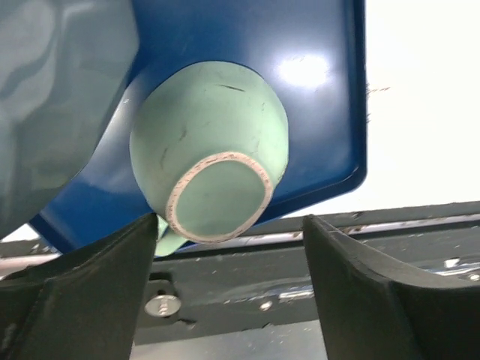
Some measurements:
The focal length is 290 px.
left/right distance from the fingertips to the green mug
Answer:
Left: 6 millimetres.
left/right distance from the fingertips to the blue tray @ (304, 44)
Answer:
Right: 39 millimetres.
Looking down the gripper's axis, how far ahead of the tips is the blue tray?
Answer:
71 millimetres.
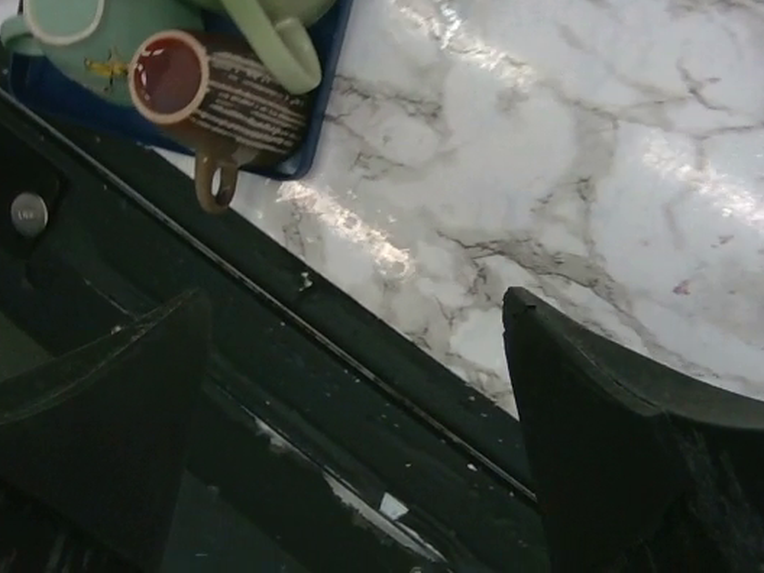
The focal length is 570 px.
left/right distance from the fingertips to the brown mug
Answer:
Left: 69 millimetres.
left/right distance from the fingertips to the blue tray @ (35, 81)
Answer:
Left: 219 millimetres.
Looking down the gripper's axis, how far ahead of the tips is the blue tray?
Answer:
235 millimetres.
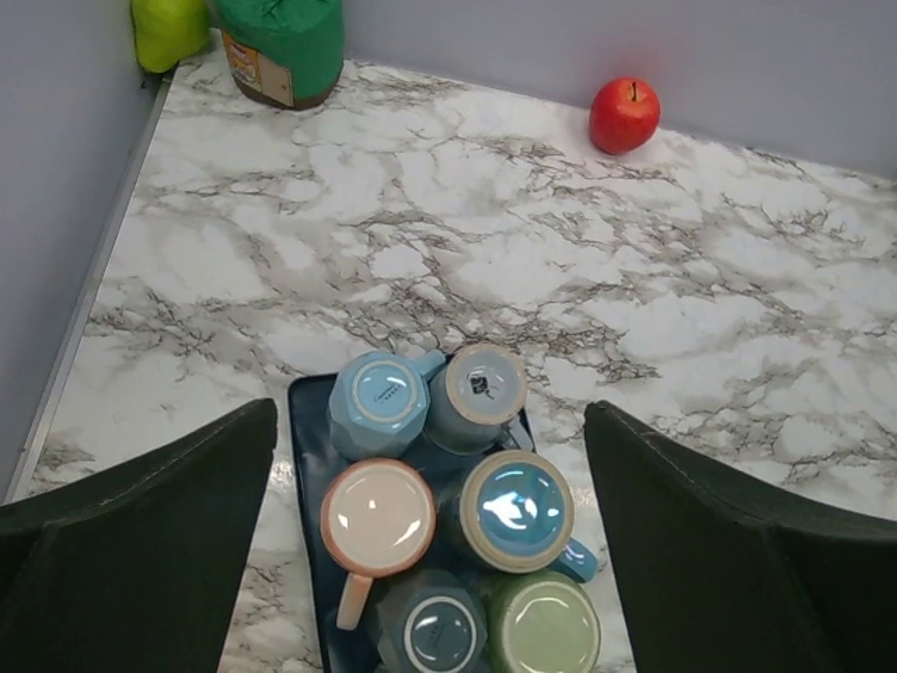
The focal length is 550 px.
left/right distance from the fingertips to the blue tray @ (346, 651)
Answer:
Left: 77 millimetres.
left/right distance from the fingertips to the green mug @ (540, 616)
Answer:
Right: 69 millimetres.
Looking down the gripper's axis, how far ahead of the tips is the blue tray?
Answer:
9 millimetres.
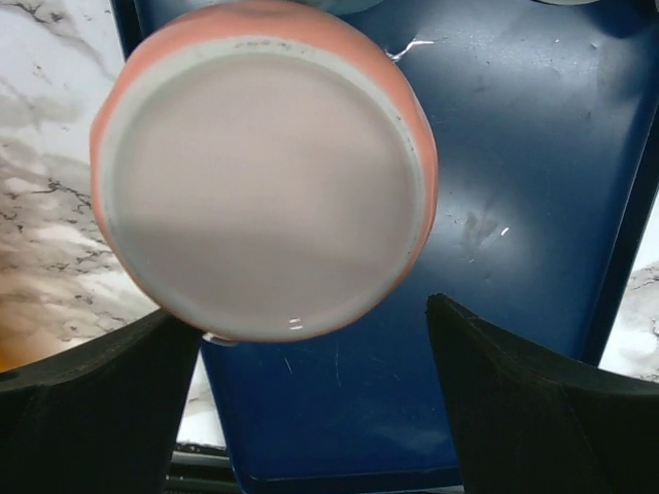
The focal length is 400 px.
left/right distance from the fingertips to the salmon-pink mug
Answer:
Left: 8 millimetres.
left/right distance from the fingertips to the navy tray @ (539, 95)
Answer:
Right: 94 millimetres.
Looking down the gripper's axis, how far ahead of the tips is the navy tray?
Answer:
77 millimetres.
